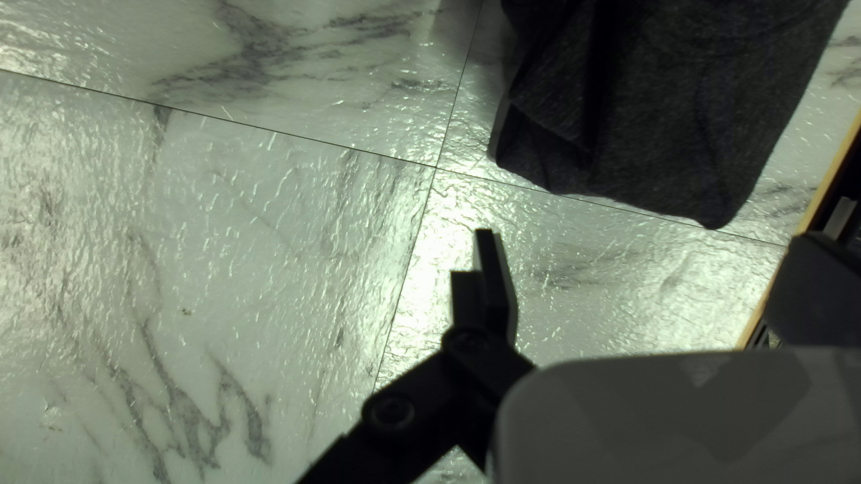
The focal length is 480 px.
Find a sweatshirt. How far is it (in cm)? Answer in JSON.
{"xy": [645, 107], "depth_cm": 21.7}
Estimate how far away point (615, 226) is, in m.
0.318
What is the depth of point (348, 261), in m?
0.262
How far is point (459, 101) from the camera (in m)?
0.249
